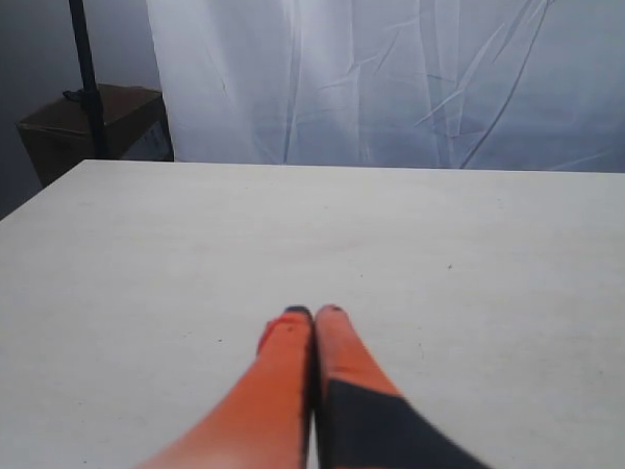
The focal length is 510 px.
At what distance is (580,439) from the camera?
331 millimetres

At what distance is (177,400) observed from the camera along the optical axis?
0.36 metres

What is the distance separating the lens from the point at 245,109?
81.0 cm

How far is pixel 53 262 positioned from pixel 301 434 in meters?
0.51

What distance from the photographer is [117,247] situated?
0.54 metres

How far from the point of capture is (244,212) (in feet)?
1.97

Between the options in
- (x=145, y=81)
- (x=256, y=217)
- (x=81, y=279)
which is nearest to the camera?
(x=81, y=279)

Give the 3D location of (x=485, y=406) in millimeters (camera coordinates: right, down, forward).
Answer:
(116, 115, 354)

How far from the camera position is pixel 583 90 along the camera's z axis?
75.0 cm

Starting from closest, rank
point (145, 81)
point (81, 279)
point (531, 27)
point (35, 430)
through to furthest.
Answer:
point (35, 430)
point (81, 279)
point (531, 27)
point (145, 81)

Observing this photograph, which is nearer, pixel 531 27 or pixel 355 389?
pixel 355 389

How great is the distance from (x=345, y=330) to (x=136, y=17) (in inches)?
37.95

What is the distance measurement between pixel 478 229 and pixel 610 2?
15.88 inches

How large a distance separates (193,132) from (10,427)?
1.858 feet

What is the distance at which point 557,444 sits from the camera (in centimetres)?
32.8

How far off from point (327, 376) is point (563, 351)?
14.34 inches

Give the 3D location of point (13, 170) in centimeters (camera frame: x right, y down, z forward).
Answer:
(-64.4, -13.9, 110.7)

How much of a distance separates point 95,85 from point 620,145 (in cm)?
81.5

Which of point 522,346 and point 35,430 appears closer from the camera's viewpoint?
point 35,430

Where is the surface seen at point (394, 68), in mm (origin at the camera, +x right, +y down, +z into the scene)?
(124, -253, 769)

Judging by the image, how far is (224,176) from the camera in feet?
2.26

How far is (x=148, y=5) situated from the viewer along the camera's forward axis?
0.73 meters

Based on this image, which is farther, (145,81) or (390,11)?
(145,81)
